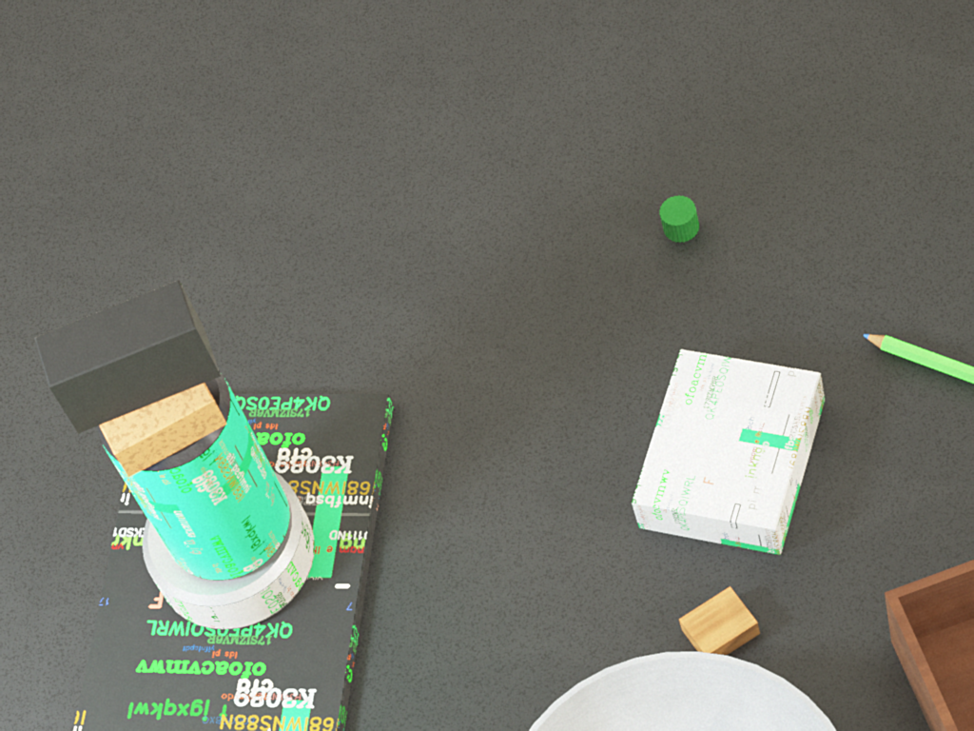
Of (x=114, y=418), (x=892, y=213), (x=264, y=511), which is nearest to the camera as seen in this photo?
(x=114, y=418)

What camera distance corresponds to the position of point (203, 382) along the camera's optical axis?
49.03 inches

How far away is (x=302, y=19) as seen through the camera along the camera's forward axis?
5.267 ft

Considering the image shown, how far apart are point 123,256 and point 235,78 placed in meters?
0.135

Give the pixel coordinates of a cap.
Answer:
(679, 219)

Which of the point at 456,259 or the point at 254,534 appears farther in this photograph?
the point at 456,259

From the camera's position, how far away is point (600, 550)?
4.520ft

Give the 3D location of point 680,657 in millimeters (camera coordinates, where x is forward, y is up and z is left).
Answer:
(1288, -141, -93)

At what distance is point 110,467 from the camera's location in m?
1.462

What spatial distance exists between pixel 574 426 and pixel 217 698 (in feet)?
0.775

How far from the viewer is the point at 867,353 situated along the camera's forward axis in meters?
1.409

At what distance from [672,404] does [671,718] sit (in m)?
0.172

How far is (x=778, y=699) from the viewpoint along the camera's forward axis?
1277 mm

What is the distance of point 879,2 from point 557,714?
48.6 cm

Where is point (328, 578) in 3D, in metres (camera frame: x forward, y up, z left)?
(1.389, -0.111, 0.082)

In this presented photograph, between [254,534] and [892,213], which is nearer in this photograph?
[254,534]

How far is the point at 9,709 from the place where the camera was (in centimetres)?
139.4

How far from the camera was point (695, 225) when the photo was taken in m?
1.465
